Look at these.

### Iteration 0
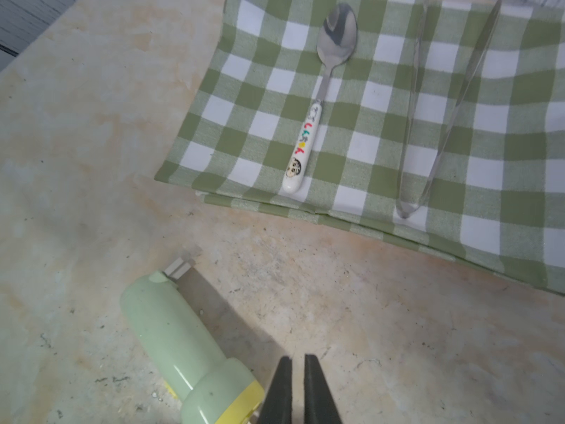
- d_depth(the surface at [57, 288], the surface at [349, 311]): 0.06m

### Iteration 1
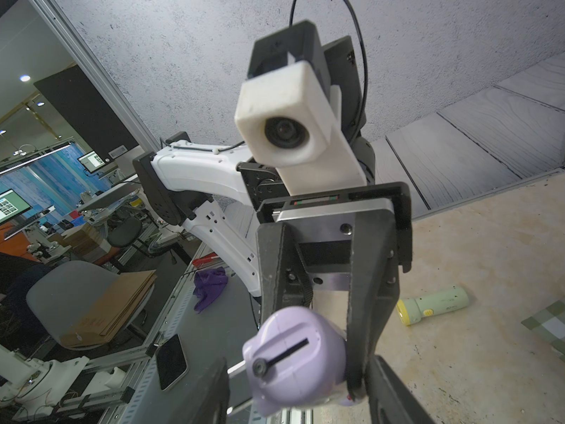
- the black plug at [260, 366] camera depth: 0.09m
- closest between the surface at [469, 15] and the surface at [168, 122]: The surface at [469, 15]
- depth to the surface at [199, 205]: 0.42m
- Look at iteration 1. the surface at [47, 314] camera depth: 1.06m
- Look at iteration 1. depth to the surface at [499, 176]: 0.59m
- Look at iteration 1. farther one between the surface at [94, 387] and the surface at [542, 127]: The surface at [94, 387]
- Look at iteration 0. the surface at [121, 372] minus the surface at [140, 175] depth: -0.06m
